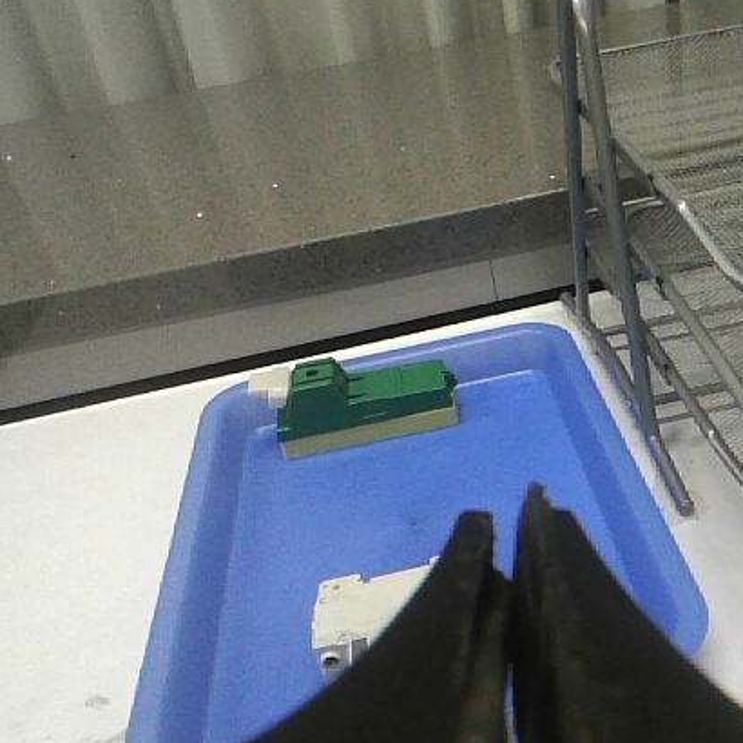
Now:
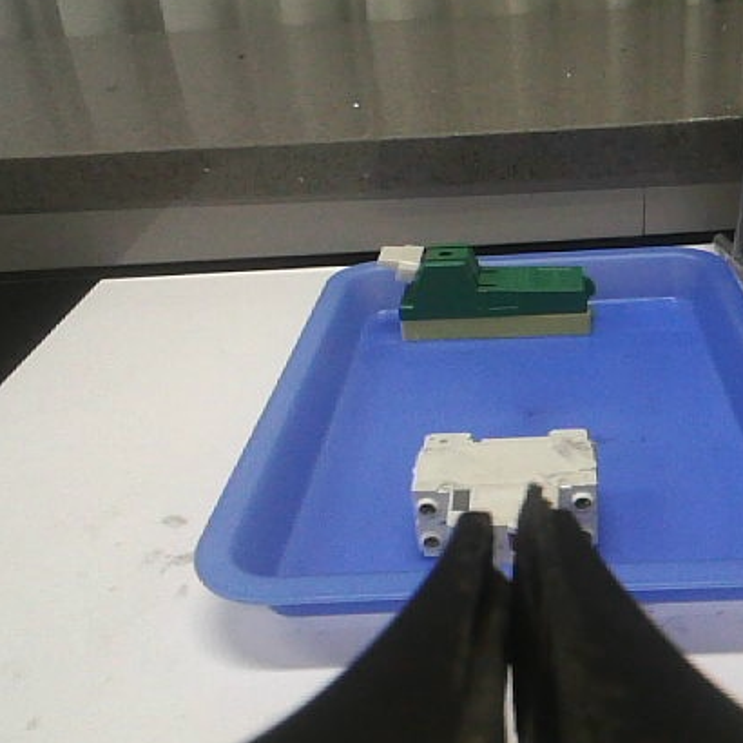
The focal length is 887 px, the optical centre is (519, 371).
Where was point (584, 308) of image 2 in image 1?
[449, 402]
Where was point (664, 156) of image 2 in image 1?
[502, 232]
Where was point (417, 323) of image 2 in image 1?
[296, 442]
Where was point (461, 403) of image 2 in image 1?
[349, 521]
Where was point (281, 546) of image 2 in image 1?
[202, 713]
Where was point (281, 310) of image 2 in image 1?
[160, 443]
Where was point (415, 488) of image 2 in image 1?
[316, 642]
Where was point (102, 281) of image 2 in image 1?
out of view
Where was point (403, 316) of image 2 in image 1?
[281, 437]
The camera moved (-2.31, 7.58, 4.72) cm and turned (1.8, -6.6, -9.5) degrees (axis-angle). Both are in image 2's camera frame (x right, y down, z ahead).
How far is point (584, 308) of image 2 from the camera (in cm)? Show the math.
Same point in image 1: (449, 402)
Lens distortion: small
Corrected for the turn = (449, 402) rotated by (-1.8, 6.6, 9.5) degrees = (544, 426)
Shift in y = 426 − 308 = 118 px
Pixels from centre = 426 − 371 = 55 px
Depth = (focal length × move down − pixels from centre × move ahead) / shift = (887 × 7.58 − 55 × 4.72) / 118 = (6723.46 − 259.6) / 118 = 6463.86 / 118 = 54.8 cm
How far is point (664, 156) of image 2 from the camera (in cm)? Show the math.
Same point in image 1: (502, 232)
Lens distortion: small
Corrected for the turn = (502, 232) rotated by (-1.8, 6.6, 9.5) degrees = (625, 267)
Shift in y = 267 − 156 = 111 px
Pixels from centre = 267 − 371 = -104 px
Depth = (focal length × move down − pixels from centre × move ahead) / shift = (887 × 7.58 − (-104) × 4.72) / 111 = (6723.46 − (-490.88)) / 111 = 7214.34 / 111 = 65.0 cm
